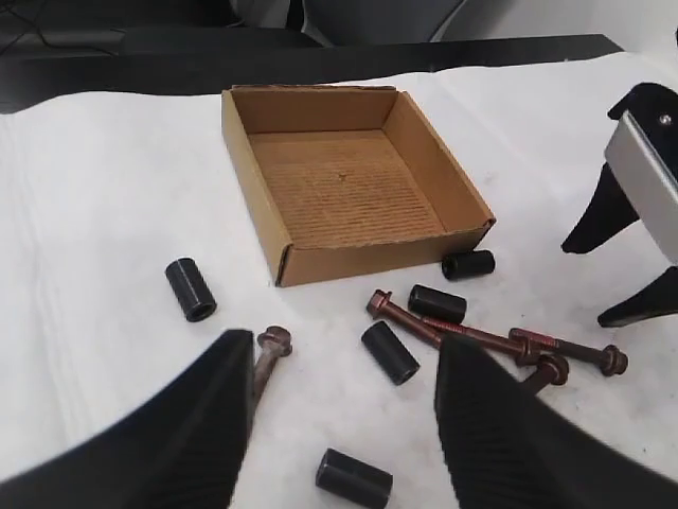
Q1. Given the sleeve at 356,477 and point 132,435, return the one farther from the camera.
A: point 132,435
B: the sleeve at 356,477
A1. B

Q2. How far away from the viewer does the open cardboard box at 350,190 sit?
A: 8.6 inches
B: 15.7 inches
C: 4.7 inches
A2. B

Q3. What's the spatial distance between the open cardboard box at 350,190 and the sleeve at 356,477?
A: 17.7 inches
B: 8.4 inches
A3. B

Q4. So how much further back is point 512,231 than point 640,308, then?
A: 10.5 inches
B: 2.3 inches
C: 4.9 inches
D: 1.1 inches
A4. C

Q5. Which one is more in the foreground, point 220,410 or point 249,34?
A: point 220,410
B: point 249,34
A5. A

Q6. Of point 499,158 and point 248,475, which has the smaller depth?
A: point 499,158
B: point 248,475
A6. B

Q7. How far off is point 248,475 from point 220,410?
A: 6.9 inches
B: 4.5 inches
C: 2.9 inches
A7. A

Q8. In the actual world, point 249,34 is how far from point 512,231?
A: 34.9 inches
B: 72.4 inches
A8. A

